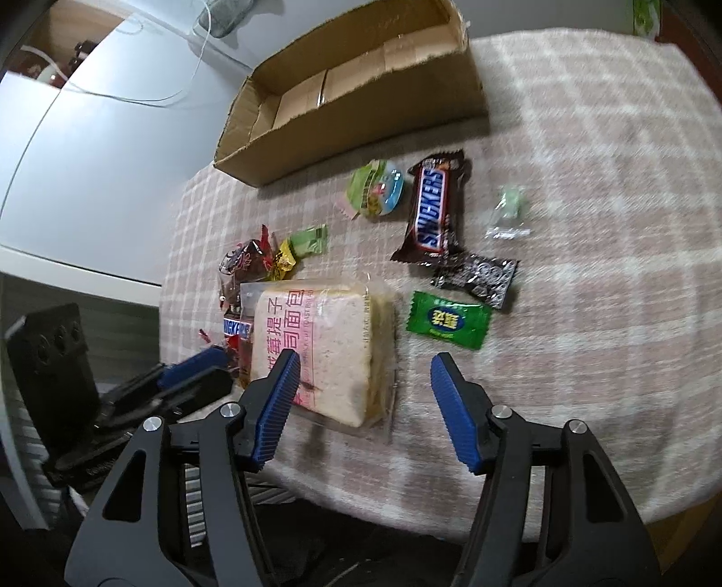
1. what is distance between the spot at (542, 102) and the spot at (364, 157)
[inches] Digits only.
6.1
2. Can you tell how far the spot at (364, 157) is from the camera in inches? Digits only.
8.5
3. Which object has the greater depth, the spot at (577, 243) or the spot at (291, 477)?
spot at (291, 477)
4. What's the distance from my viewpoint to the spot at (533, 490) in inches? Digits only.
4.2
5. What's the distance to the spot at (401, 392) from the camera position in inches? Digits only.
6.5
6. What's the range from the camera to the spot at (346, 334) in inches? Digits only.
5.8
